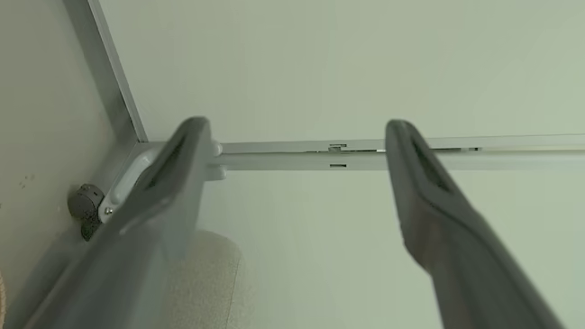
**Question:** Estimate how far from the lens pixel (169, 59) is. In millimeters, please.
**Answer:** It's 796 millimeters away.

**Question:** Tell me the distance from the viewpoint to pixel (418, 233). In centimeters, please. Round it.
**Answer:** Roughly 8 centimeters from the viewpoint.

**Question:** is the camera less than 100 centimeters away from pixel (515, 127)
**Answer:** yep

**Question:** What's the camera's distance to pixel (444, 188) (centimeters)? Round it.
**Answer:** Roughly 8 centimeters from the viewpoint.

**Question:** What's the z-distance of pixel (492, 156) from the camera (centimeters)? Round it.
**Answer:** I'd estimate 90 centimeters.

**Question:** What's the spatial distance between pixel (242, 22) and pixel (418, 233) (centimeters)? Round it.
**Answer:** The distance is about 71 centimeters.

